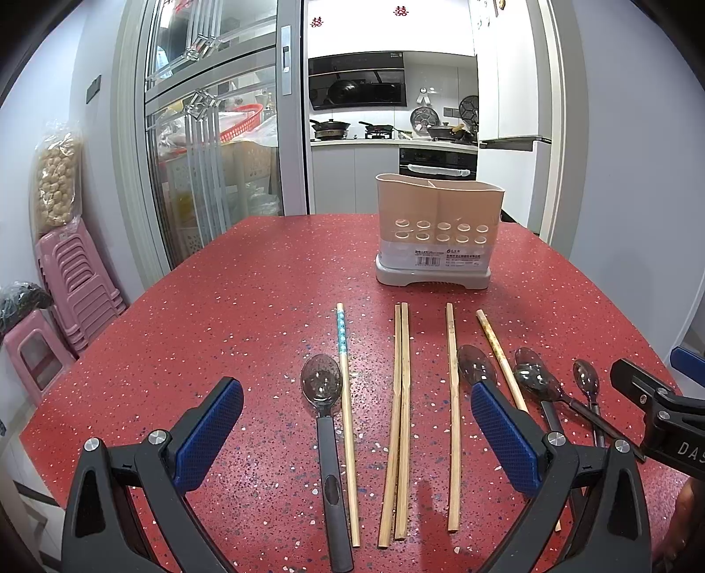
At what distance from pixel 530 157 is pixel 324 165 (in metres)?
1.70

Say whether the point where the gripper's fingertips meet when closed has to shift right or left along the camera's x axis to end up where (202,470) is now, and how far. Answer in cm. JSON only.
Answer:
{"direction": "left", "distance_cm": 5.0}

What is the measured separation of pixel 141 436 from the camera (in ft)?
0.48

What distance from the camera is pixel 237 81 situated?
0.52m

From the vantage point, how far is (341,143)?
1814 millimetres

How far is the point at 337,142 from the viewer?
1.81 meters

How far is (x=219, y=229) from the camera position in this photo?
79.3cm

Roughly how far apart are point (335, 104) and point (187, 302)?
2493 millimetres

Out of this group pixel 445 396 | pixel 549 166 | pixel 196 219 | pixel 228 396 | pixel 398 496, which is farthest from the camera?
pixel 196 219

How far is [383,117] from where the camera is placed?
2031mm

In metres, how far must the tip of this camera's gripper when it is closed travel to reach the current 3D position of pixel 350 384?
0.08

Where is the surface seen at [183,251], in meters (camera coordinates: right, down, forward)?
(-0.695, -0.201, 0.932)

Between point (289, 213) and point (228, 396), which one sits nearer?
point (228, 396)

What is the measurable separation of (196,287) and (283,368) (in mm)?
235

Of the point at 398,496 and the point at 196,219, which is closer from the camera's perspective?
the point at 398,496

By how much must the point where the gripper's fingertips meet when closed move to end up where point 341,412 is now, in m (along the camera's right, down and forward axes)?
(-0.010, 0.045, 0.055)

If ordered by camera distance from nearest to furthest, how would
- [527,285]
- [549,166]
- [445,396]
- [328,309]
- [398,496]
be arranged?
1. [398,496]
2. [445,396]
3. [328,309]
4. [527,285]
5. [549,166]

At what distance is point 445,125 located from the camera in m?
1.73

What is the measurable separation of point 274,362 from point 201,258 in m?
0.35

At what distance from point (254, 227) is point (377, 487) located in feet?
2.00

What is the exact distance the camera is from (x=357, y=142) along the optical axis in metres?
1.78

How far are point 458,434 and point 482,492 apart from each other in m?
0.04

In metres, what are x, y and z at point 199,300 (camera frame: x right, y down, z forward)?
(-0.212, -0.001, 0.326)

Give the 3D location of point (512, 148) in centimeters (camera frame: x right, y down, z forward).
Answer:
(53.7, -52.4, 71.3)

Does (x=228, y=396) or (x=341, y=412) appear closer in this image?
(x=228, y=396)

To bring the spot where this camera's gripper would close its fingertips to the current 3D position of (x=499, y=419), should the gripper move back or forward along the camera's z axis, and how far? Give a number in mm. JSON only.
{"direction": "back", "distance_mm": 49}

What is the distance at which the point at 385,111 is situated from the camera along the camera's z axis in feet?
6.54
